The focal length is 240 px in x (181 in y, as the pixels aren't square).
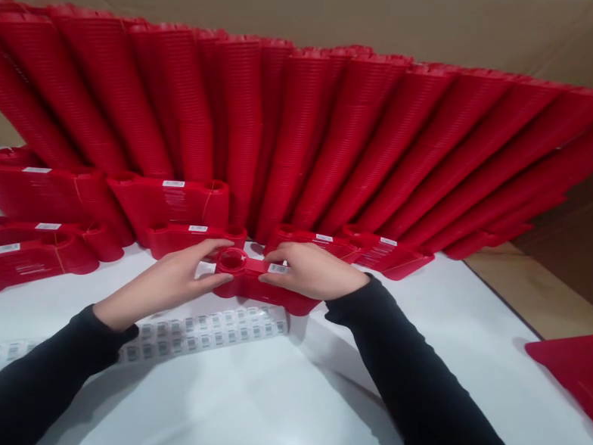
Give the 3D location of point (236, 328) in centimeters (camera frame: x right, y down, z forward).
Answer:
(-7.3, 17.3, 27.4)

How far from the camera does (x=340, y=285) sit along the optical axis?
0.689ft

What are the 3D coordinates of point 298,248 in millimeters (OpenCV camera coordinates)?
(1, 35, 245)

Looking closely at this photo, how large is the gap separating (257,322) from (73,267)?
28.1 centimetres

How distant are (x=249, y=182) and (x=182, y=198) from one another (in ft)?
0.32

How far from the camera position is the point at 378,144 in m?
0.33

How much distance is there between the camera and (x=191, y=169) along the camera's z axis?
0.30 metres

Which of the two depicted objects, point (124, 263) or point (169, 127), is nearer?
point (169, 127)

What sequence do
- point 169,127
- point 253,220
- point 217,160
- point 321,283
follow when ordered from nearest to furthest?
point 321,283
point 169,127
point 217,160
point 253,220

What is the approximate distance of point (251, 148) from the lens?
0.999 feet

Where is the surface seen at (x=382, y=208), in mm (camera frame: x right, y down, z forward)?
(133, -28, 419)

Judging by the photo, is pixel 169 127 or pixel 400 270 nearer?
pixel 169 127

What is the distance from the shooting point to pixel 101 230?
0.29 metres

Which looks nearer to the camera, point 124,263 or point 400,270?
point 124,263

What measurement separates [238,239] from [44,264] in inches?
10.46

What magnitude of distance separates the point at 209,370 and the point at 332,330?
17.1 cm

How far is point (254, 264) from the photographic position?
279mm

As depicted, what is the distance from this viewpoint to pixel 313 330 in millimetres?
319

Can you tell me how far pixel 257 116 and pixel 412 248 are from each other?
33.1cm

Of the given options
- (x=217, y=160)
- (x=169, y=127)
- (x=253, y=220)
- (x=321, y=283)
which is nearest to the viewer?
(x=321, y=283)

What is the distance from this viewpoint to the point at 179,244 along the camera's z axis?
0.34 metres

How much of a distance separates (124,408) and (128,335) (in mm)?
110

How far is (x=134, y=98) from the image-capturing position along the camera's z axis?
0.770 ft
